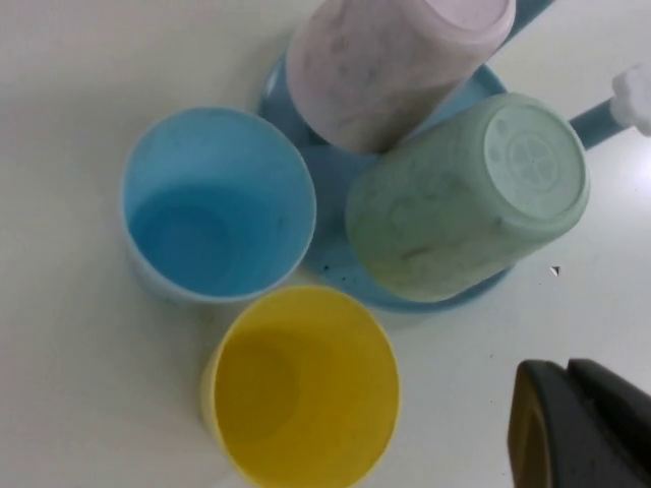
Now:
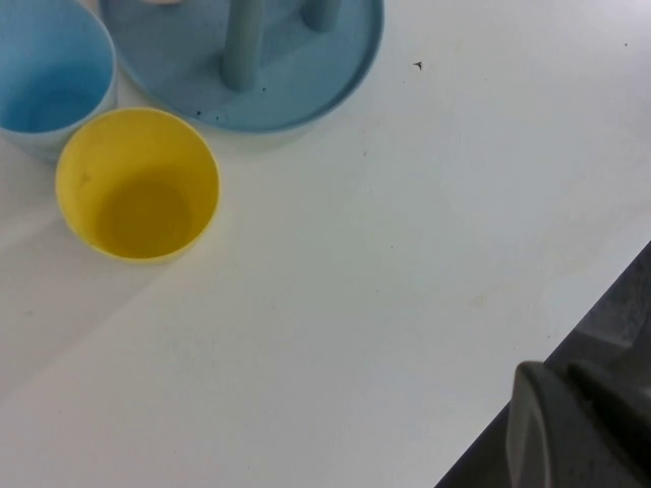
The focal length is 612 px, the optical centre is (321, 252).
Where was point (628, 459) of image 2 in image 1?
on the gripper
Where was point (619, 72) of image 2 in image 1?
out of view
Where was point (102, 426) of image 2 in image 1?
out of view
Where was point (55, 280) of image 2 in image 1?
[122, 438]
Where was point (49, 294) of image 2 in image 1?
[110, 455]
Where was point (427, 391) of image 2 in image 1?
out of view
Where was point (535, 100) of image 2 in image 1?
out of view
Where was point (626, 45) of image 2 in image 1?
out of view
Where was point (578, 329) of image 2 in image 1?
out of view
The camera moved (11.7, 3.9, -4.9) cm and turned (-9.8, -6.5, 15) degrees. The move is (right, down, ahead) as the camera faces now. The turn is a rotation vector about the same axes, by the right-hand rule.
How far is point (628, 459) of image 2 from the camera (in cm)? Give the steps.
In image 1: it moves with the camera, so can't triangulate
Depth by eye ~ 8.0 cm
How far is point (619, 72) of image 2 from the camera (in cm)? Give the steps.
In image 1: out of view, so can't triangulate
Depth by eye ~ 47.2 cm
